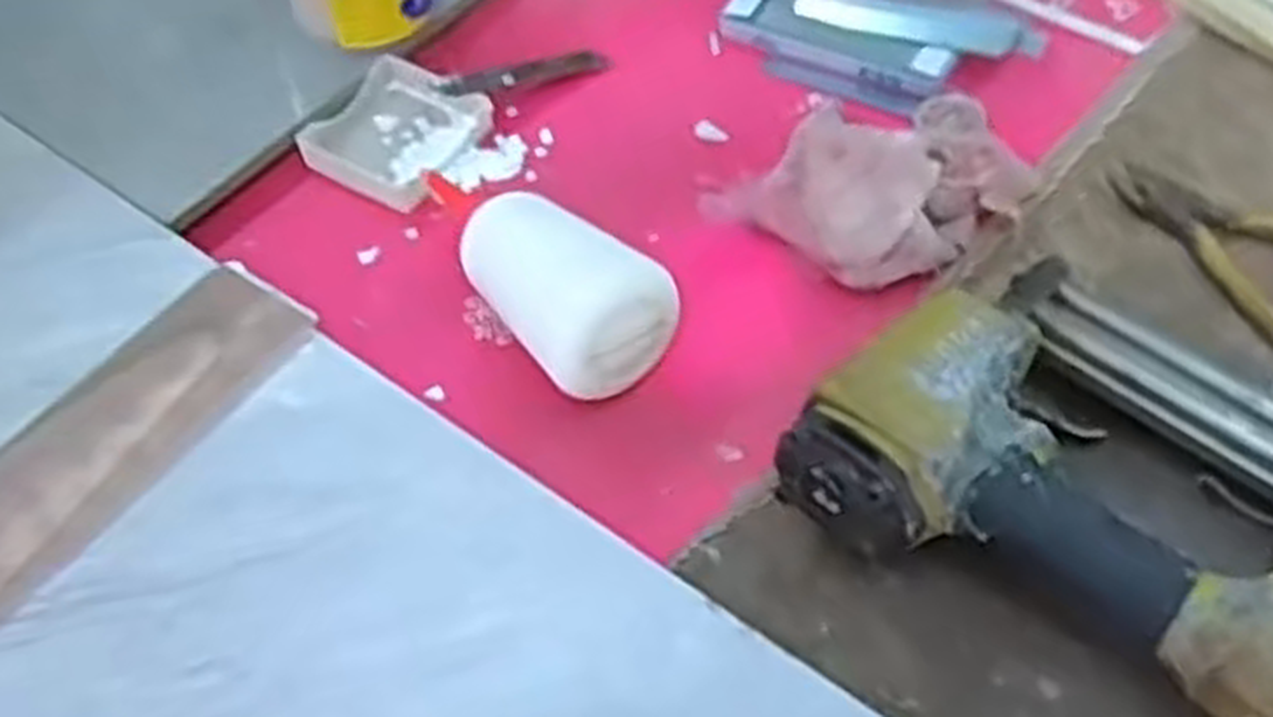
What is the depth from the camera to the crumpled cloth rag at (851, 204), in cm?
58.9
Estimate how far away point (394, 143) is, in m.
0.644
